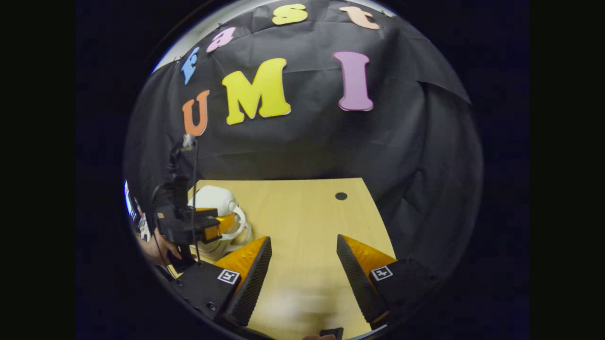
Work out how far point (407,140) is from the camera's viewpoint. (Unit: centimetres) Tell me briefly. Point (407,140) sits 66.3 centimetres from the camera.
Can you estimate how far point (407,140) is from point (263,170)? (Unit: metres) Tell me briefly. The direct distance between point (263,170) and point (407,140) works out to 0.835 metres.
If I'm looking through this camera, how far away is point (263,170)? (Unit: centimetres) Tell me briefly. Point (263,170) is at a depth of 87.3 centimetres.
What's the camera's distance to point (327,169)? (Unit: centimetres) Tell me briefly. The distance from the camera to point (327,169) is 82.8 centimetres.
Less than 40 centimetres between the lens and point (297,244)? No.
